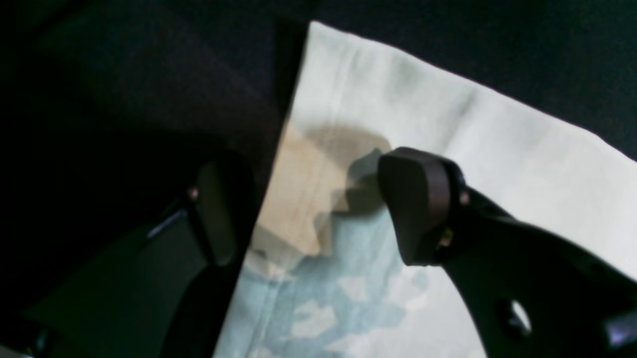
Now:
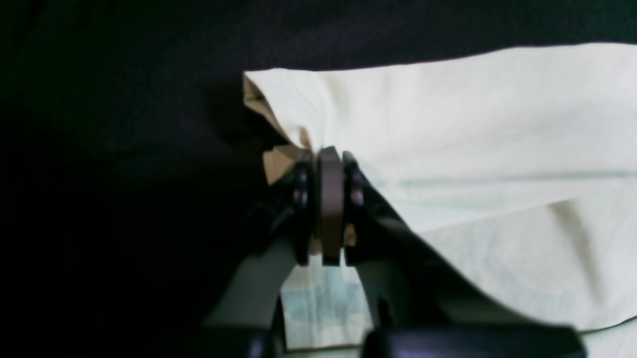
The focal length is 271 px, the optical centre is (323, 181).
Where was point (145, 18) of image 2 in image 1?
[83, 177]
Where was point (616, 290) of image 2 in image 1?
out of view
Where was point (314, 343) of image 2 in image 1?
out of view
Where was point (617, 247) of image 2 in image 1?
out of view
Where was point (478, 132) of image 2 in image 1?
out of view
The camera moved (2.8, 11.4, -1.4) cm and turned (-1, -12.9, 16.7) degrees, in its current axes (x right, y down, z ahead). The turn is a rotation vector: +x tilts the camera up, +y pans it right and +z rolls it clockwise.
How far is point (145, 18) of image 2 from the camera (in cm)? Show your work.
In image 1: (83, 177)
Lens distortion: small
With the camera's turn undone = (83, 177) rotated by (1, 12.9, -16.7) degrees = (181, 224)
Shift in y = 224 − 18 = 206 px
Pixels from centre = 224 − 181 = 43 px
Depth = (focal length × move down − pixels from centre × move ahead) ÷ shift = (271 × 11.4 − 43 × (-1.4)) ÷ 206 = (3089.4 − (-60.2)) ÷ 206 = 3149.6 ÷ 206 = 15.3 cm
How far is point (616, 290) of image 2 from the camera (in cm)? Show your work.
In image 1: out of view, so can't triangulate
Depth by eye ≈ 14.1 cm
